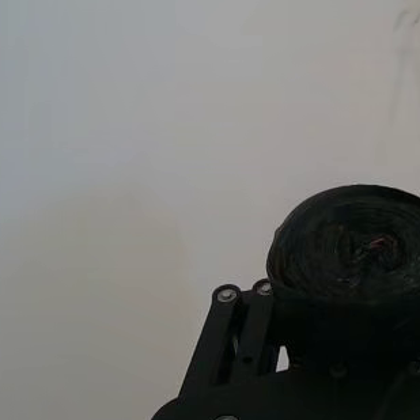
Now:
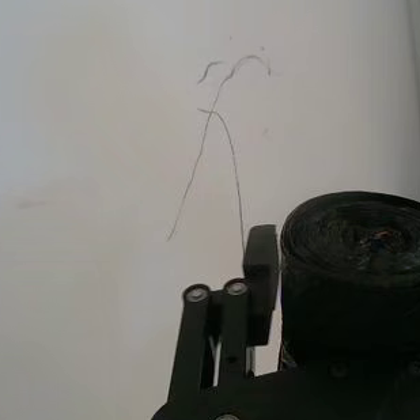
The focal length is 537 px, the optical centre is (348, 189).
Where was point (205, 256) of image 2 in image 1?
[404, 174]
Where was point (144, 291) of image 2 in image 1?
hidden
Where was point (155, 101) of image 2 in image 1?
[364, 56]
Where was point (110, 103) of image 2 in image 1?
[336, 62]
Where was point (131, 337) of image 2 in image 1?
hidden
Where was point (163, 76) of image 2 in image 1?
[368, 36]
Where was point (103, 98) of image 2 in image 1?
[332, 59]
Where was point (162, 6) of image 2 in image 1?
out of view
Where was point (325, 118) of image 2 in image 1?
out of view
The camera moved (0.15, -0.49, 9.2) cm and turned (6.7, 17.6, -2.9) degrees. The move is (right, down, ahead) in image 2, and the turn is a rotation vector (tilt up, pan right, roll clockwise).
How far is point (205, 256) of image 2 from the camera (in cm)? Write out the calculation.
Match in image 1: (404, 174)
Lens distortion: small
Without the rotation = (404, 174) rotated by (-6.7, -17.6, 2.9) degrees = (236, 236)
Shift in x = 236 - 205 = 31 px
Pixels from centre = 236 - 348 = -112 px
Depth = (focal length × move right - pixels from centre × move ahead) / shift = (537 × 0.15 - (-112) × 9.2) / 31 = (80.55 - (-1030.4)) / 31 = 1110.95 / 31 = 35.8 cm
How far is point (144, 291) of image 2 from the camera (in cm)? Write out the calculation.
Match in image 1: hidden, so can't triangulate
Depth ≈ 29.5 cm
